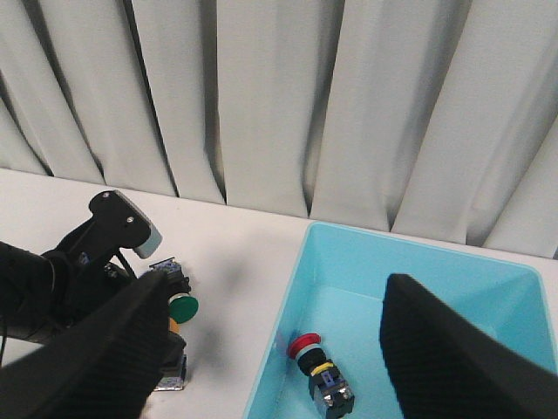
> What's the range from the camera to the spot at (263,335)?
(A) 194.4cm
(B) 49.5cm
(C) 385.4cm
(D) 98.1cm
B
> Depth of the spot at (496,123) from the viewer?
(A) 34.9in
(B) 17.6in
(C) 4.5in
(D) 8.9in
B
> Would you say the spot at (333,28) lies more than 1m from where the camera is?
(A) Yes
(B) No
B
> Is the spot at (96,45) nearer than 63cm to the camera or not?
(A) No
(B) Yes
B
